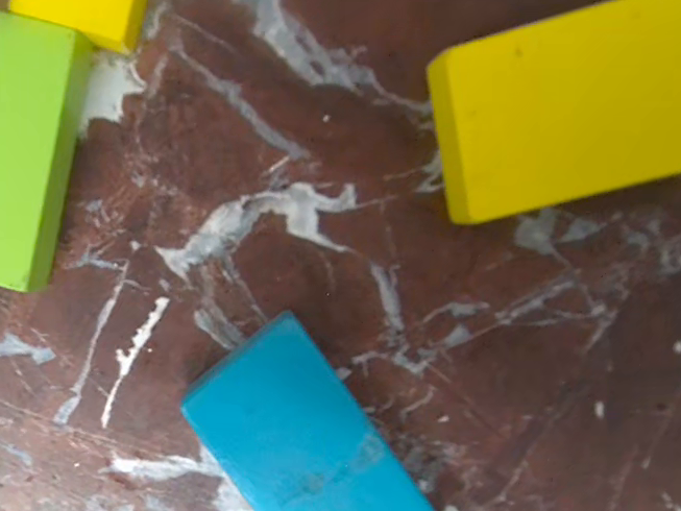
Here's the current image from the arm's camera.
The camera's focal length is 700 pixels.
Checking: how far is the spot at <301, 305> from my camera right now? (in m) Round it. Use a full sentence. From the lens, the spot at <301, 305> is about 0.16m away.
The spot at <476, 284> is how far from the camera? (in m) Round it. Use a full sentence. In this image, the depth of the spot at <476, 284> is roughly 0.16m.
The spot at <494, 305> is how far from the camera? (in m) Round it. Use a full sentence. The distance between the lens and the spot at <494, 305> is 0.16m.
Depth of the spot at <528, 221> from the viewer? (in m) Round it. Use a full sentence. Measured from the camera, the spot at <528, 221> is 0.16m away.
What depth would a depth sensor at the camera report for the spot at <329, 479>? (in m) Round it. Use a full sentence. The spot at <329, 479> lies at roughly 0.15m from the camera.
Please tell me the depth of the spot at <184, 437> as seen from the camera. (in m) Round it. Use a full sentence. The camera's distance to the spot at <184, 437> comes out to 0.16m.
